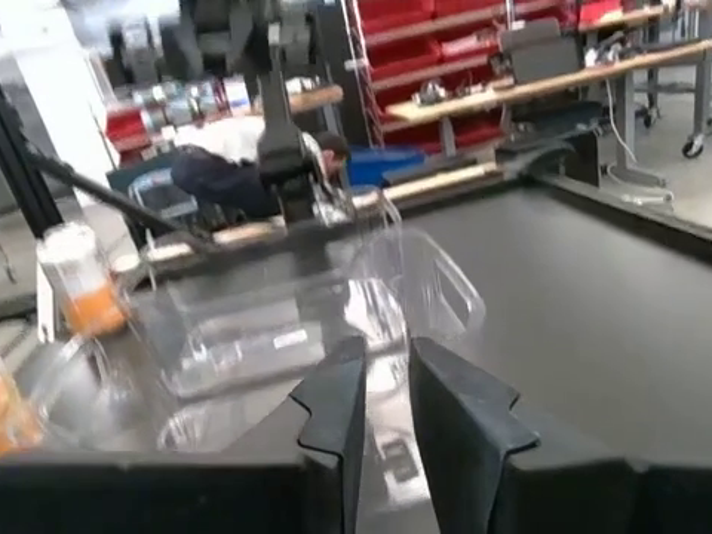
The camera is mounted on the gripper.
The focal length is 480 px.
z offset pixel [454, 88] from pixel [270, 358]: 3.26 meters.
sensor-to-pixel [650, 196] distance: 3.04 meters.
measured depth of pixel [436, 496]: 0.08 meters.
